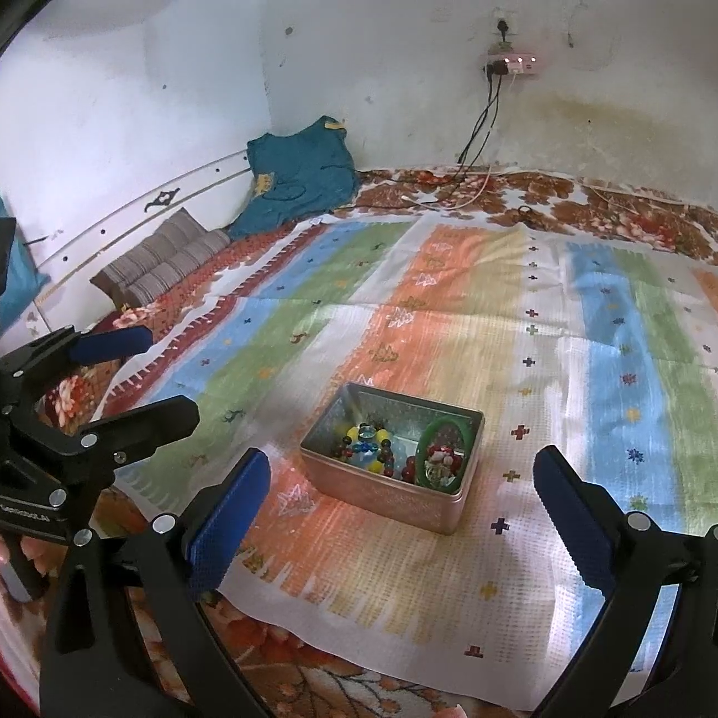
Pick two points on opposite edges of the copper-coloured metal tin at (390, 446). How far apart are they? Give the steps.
Physical size ≈ 11.1 cm
Opposite edges: (371, 511), (406, 395)
Size in the image = √((406 − 371)² + (511 − 395)²) = 121 px
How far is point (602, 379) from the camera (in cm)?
38.1
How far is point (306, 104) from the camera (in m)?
1.03
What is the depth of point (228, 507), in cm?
7.8
